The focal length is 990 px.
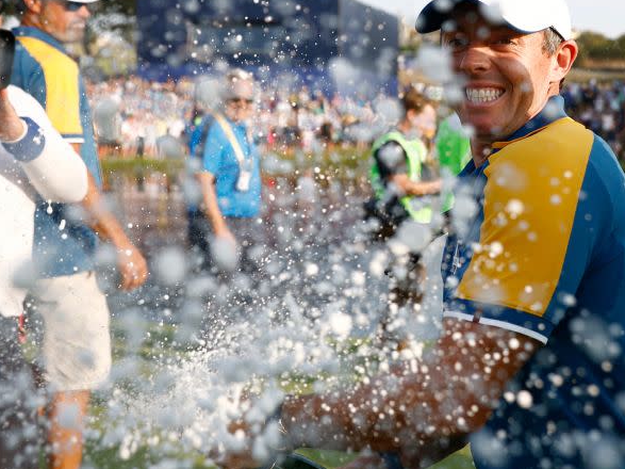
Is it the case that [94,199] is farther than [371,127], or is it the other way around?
[371,127]

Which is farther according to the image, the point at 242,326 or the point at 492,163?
the point at 242,326

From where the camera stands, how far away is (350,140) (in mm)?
8087

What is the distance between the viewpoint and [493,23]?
2.04 meters

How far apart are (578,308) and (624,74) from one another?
100 feet

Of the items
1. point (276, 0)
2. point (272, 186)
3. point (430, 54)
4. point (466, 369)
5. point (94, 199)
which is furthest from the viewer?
point (272, 186)

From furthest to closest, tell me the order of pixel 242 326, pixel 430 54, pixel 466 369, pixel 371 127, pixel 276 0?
1. pixel 371 127
2. pixel 276 0
3. pixel 242 326
4. pixel 430 54
5. pixel 466 369

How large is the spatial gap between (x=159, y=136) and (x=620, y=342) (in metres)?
7.16

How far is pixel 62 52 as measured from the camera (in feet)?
12.6

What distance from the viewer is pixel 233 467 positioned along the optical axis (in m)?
1.87

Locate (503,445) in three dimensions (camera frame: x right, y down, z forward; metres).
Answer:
(0.37, 0.41, 1.92)

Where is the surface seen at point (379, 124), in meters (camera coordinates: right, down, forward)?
(0.52, -0.85, 7.60)

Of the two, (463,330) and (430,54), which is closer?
(463,330)

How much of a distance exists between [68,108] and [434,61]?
1.83m

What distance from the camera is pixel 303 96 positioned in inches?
374

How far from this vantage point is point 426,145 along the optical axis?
7048 mm

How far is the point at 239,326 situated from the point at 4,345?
5.33ft

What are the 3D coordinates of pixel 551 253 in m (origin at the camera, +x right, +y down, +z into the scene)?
(0.41, 0.03, 1.67)

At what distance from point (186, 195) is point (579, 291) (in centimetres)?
426

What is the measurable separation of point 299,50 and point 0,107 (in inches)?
151

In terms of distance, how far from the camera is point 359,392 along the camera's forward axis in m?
1.78

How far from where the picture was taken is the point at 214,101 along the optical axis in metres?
5.69

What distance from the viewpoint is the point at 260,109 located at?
248 inches
